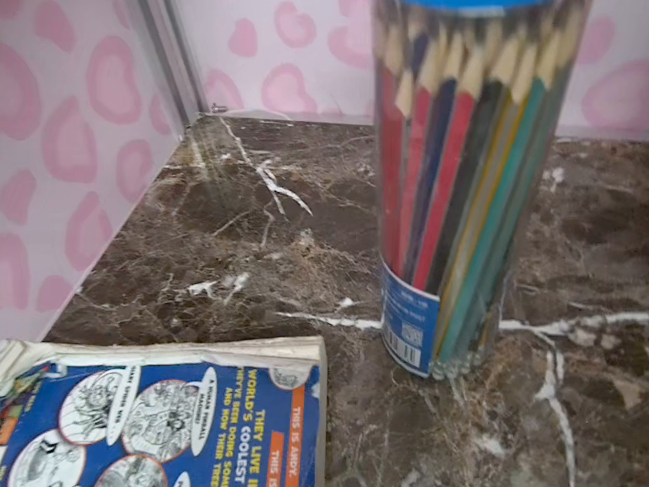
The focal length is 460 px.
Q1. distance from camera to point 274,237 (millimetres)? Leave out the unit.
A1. 346

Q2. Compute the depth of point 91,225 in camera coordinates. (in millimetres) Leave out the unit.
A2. 411

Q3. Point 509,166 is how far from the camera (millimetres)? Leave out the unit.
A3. 162

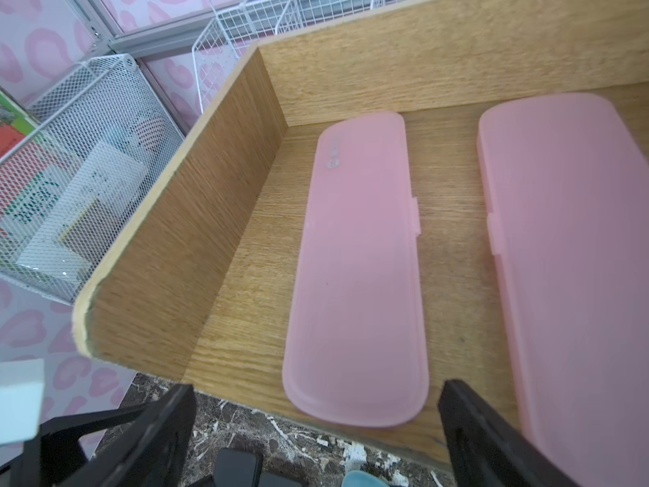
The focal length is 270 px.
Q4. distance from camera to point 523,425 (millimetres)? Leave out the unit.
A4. 120

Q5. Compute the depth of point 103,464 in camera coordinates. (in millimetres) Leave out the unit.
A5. 60

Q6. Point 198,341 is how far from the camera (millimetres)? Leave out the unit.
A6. 188

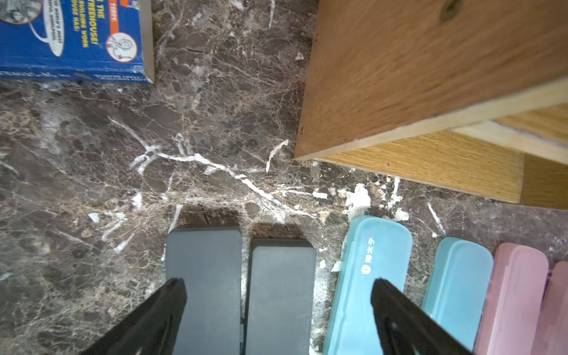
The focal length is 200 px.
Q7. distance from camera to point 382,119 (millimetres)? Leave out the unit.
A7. 90

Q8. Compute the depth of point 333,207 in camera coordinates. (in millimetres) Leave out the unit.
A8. 237

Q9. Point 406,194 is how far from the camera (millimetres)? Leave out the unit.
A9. 256

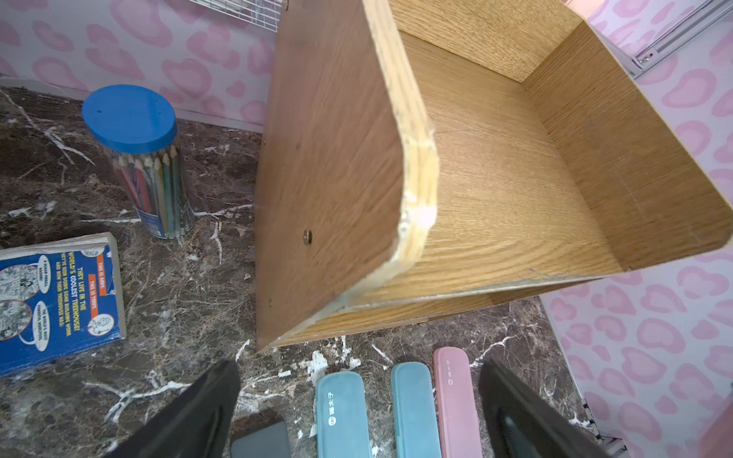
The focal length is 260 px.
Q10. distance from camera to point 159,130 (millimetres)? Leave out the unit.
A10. 242

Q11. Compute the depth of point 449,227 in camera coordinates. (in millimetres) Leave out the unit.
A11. 172

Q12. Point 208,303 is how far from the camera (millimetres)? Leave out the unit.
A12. 377

